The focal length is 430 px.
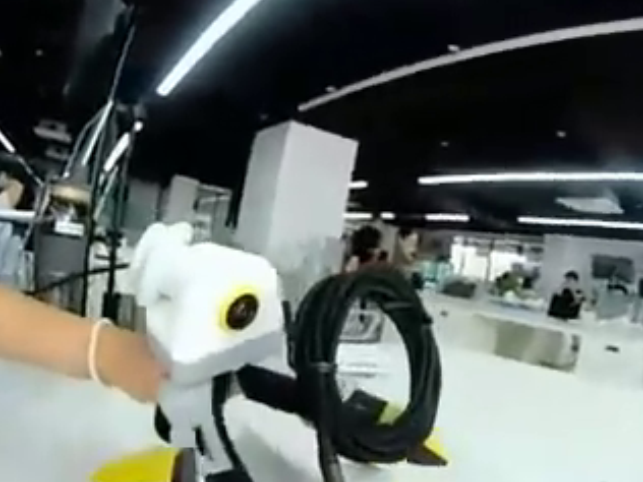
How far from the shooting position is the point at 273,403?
25.2 cm

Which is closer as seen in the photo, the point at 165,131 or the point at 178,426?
the point at 178,426

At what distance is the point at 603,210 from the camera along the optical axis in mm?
4309

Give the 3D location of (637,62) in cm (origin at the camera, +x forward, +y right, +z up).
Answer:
(232.1, 219.2, 139.6)

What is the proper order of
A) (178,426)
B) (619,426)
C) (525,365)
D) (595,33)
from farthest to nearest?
(595,33) > (525,365) > (619,426) > (178,426)

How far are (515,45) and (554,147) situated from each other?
5.974ft

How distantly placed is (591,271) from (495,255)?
119.0 cm

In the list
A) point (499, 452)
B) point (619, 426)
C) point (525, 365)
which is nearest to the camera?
point (499, 452)

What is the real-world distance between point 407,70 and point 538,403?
11.085ft

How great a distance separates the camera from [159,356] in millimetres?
240

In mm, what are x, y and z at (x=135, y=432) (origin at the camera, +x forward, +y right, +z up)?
(348, -184, -168)

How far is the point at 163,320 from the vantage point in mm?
230

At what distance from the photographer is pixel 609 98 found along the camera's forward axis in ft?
9.512

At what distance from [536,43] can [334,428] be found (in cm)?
317.0

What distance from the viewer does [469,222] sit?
16.650 feet

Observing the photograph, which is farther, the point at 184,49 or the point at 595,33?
the point at 184,49

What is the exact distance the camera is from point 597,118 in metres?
3.244

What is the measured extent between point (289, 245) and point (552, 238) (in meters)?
3.137

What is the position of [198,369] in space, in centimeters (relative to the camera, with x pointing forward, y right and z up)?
(22.6, -7.1, -6.8)

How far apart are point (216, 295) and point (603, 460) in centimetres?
42.7

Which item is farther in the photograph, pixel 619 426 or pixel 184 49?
pixel 184 49

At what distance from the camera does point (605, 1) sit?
195.2 cm

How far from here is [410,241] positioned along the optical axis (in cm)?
512.3
